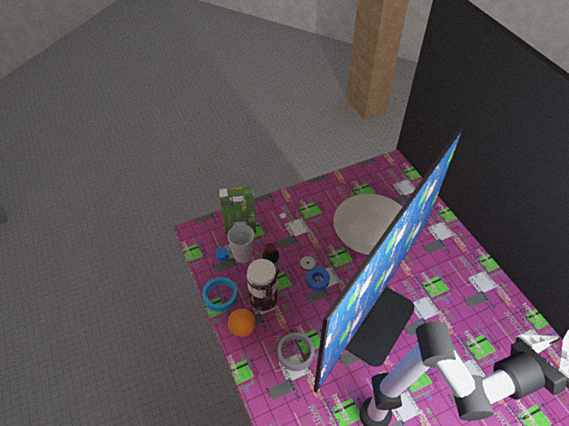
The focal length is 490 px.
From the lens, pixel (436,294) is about 1.3 m away.
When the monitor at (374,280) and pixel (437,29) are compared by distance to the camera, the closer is the monitor at (374,280).
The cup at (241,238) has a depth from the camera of 1.4 m.
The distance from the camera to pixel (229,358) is 1.2 m.
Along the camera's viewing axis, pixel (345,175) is 1.6 m out.
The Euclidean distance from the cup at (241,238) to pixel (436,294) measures 0.6 m.
